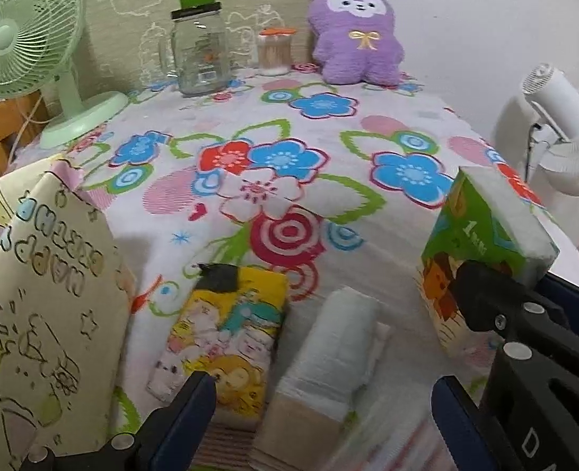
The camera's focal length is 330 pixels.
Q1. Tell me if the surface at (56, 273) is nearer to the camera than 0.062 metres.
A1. nope

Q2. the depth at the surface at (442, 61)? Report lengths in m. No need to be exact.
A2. 0.55

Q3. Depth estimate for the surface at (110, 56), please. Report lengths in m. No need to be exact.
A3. 0.49

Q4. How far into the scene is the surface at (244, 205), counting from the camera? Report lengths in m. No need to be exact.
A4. 0.24

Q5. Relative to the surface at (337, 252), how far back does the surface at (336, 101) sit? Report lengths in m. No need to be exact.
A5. 0.19

